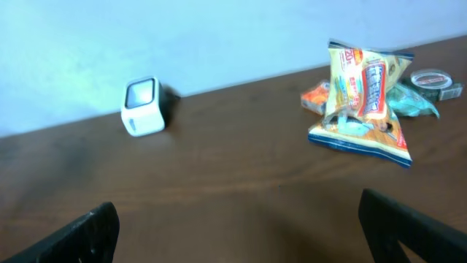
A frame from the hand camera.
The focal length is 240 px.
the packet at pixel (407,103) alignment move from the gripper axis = right: 27.2 cm / down: 4.2 cm
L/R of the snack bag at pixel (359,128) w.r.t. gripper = right
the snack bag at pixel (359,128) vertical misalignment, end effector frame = down: 6.3 cm
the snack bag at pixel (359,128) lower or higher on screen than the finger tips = higher
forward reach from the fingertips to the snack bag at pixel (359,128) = 22.8 cm
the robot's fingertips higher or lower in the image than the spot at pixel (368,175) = lower
